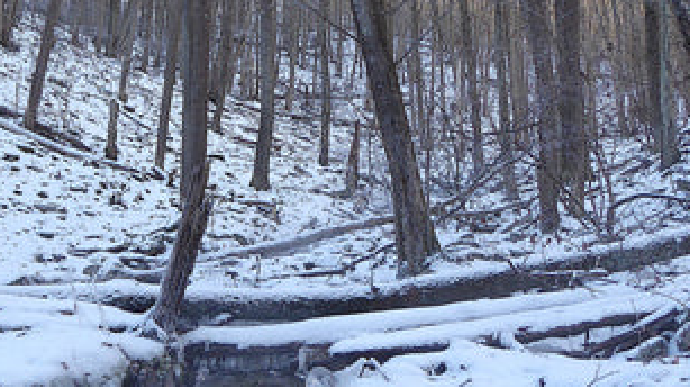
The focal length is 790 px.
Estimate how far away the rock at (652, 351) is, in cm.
444.5
